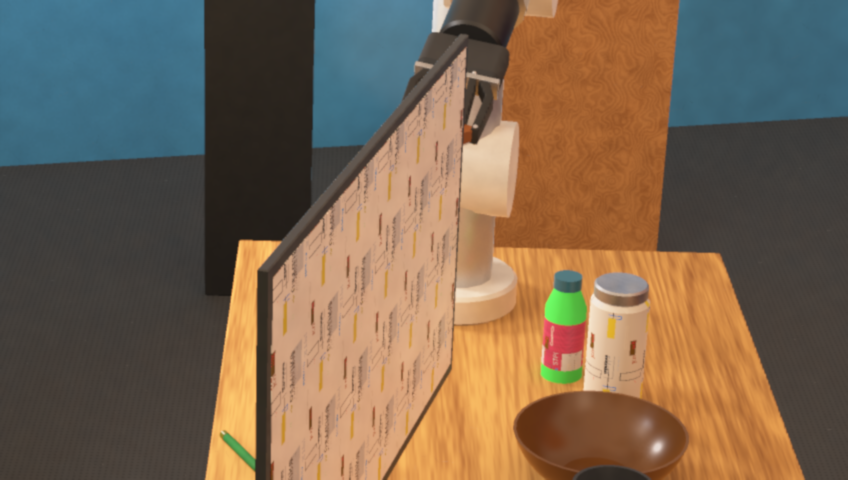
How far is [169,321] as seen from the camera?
4.463 m

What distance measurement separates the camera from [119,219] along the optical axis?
4953 millimetres

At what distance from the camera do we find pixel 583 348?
2.236 m

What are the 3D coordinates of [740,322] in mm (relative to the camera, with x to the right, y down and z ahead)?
(360, 94, 2393)

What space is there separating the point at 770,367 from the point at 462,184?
7.242 feet

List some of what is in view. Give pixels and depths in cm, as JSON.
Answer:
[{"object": "pen", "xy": [238, 449], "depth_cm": 206.3}, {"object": "jar", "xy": [617, 334], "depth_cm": 211.7}]

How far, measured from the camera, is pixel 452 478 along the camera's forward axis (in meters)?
2.044

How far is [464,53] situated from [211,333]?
2612 mm

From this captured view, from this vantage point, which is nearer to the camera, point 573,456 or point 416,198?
point 416,198

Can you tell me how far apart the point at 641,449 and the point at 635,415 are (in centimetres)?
3.7

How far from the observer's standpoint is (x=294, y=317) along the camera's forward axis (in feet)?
4.840

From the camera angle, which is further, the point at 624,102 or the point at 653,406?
the point at 624,102

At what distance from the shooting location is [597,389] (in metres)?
2.148

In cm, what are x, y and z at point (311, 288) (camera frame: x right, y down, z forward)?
(-8.1, 3.5, 150.6)

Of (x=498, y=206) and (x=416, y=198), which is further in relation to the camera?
(x=498, y=206)

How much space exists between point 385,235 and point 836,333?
2998mm

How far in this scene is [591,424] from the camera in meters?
2.106

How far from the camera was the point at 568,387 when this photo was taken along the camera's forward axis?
2.229 m
